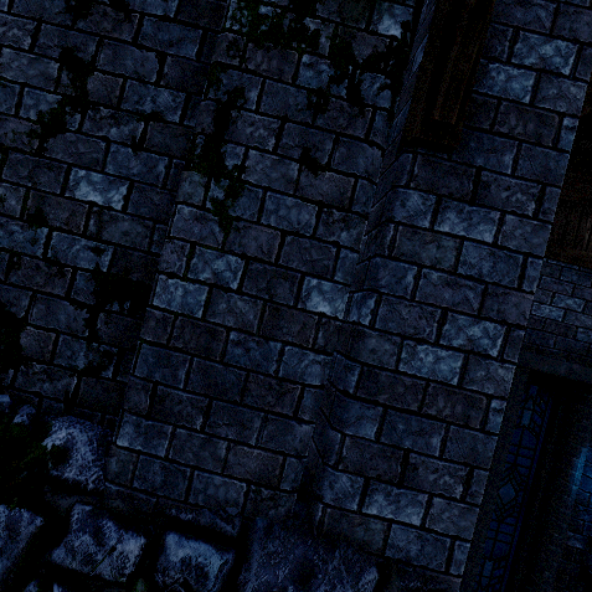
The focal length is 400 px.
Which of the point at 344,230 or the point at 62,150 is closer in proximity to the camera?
the point at 344,230

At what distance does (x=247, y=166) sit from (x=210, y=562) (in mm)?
1933

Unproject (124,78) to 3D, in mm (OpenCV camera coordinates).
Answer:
(-1014, -1276, 2284)

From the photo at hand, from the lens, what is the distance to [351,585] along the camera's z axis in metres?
1.91

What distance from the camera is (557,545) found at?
5.44 metres

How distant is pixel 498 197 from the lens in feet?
7.10

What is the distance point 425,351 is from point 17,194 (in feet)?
8.04

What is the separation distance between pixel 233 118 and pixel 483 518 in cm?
578

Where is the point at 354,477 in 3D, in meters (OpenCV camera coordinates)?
(0.29, 0.93, 2.04)

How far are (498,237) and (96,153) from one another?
7.44ft

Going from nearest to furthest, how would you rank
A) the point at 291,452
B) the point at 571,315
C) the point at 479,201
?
the point at 291,452
the point at 479,201
the point at 571,315

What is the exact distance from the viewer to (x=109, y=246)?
2.24 meters

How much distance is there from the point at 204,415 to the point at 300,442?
0.51 metres

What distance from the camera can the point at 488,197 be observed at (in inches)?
84.9

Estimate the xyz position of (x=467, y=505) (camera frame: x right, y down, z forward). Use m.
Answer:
(0.86, 1.07, 2.09)

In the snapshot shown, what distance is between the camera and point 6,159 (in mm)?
2199

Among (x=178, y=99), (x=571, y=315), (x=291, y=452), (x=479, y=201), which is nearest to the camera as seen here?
(x=291, y=452)

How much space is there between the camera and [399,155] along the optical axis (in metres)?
2.24

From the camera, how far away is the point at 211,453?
1.97 metres

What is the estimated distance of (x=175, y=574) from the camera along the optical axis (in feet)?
5.77

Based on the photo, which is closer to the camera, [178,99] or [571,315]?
[178,99]

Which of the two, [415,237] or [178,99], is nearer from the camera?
[415,237]

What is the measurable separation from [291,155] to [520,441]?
574 cm
